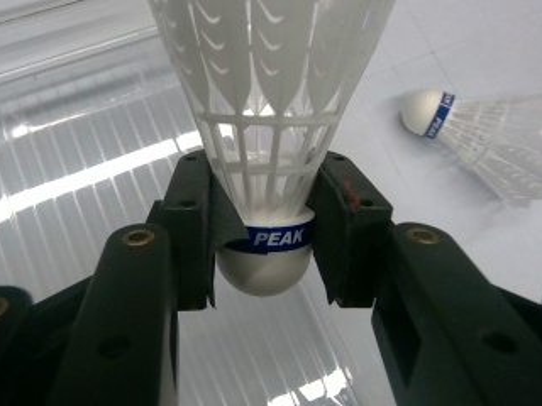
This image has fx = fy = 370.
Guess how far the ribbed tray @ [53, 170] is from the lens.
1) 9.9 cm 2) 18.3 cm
2) 18.3 cm
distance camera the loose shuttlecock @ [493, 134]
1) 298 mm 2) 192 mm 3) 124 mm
2) 192 mm
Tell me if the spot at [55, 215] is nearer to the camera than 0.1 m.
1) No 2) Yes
1) No
